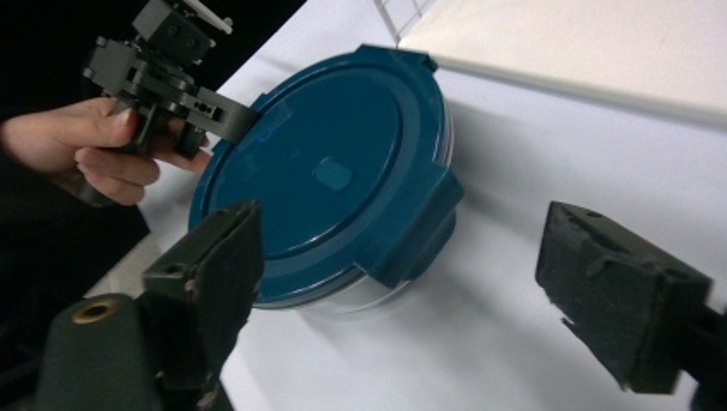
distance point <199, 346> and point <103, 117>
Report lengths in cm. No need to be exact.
24 cm
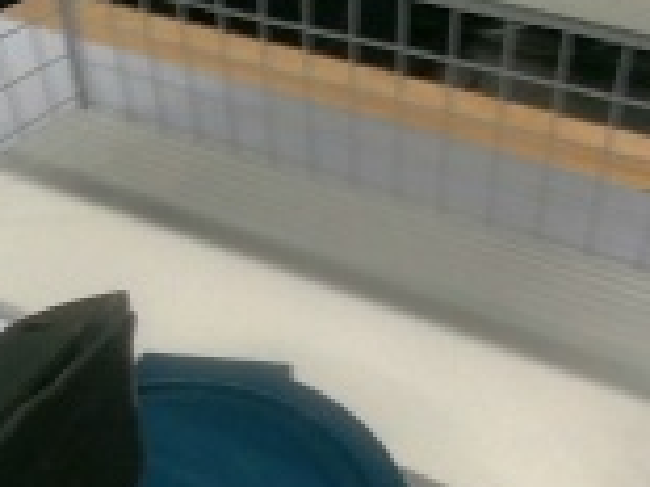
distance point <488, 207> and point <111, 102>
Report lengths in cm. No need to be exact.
24 cm
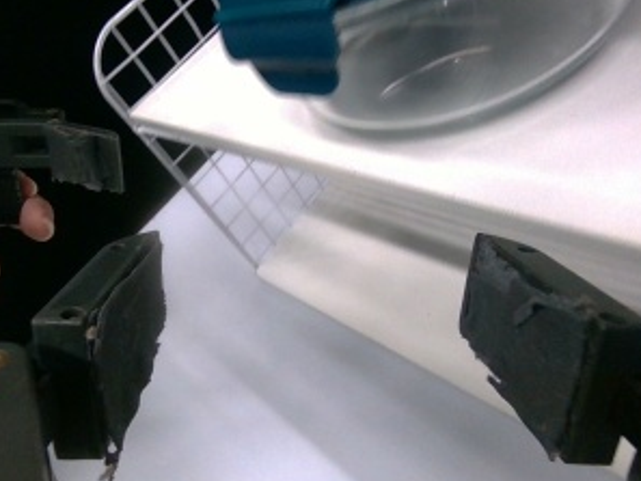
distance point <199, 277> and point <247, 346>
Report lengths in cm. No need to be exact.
12 cm
